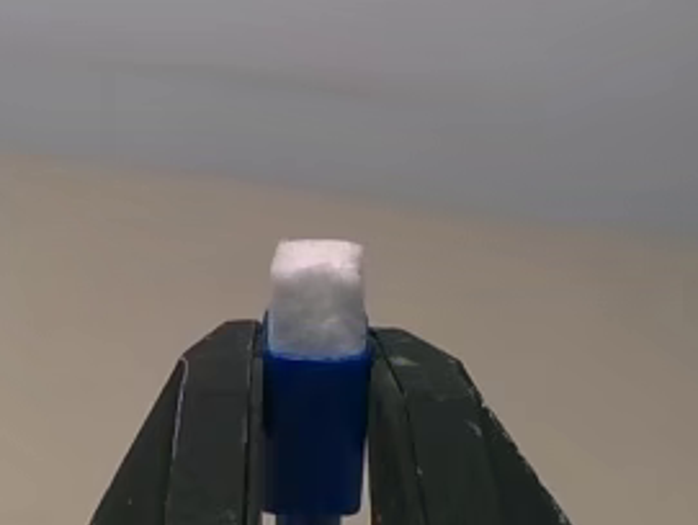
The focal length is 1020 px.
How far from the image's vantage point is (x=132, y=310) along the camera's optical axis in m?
0.720

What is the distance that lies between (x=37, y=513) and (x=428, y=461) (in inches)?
16.41

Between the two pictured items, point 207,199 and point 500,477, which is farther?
point 207,199

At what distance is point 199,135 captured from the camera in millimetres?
1344

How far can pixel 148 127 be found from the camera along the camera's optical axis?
1343mm

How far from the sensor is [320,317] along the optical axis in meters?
0.124

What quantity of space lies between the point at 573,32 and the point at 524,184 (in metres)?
0.203

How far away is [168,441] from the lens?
10.1cm

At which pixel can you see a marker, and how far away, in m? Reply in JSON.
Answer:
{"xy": [315, 405], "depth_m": 0.122}

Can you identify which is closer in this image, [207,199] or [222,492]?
[222,492]

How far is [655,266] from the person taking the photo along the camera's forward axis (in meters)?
1.038

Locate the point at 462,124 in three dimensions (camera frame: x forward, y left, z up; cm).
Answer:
(133.4, -14.4, 17.8)

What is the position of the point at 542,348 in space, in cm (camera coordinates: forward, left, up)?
(78.4, -14.3, -6.4)

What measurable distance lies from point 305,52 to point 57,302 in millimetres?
677

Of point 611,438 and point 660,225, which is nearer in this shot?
point 611,438

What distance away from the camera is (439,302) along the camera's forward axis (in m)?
0.843

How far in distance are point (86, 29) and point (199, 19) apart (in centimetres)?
15.1

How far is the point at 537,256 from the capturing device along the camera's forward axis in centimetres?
100.7
